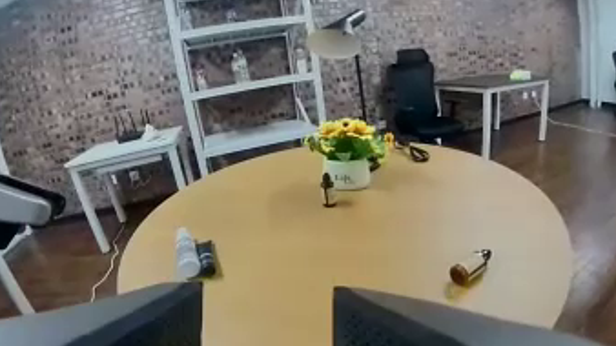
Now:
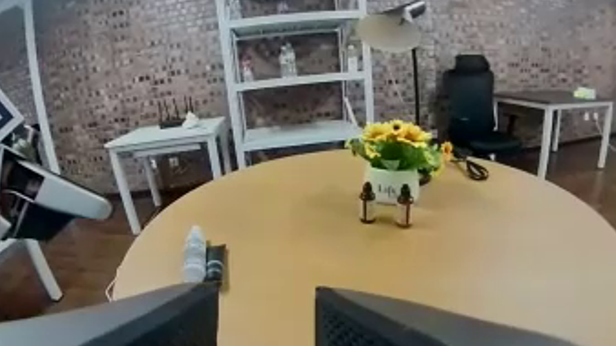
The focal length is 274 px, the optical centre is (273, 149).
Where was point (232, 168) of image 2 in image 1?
[194, 176]
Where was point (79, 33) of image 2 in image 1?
[27, 52]
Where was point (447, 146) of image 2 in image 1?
[389, 136]
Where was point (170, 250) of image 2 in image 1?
[154, 253]
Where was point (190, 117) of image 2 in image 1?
[148, 129]
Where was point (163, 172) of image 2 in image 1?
[124, 186]
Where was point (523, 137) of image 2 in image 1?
[466, 120]
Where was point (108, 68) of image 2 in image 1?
[59, 85]
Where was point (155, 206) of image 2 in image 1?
[121, 222]
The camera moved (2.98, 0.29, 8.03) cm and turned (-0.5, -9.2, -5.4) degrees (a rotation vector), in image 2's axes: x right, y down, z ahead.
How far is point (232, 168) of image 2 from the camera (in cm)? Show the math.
Same point in image 1: (194, 176)
Lens distortion: small
Corrected for the turn = (194, 176) rotated by (0.5, 9.2, 5.4) degrees = (238, 167)
Parallax in x = 238 - 232 = 6 px, too small to triangulate
Estimated depth ~ 261.9 cm
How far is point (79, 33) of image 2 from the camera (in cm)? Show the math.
Same point in image 1: (27, 52)
Lens distortion: too large to triangulate
Estimated depth ~ 235.4 cm
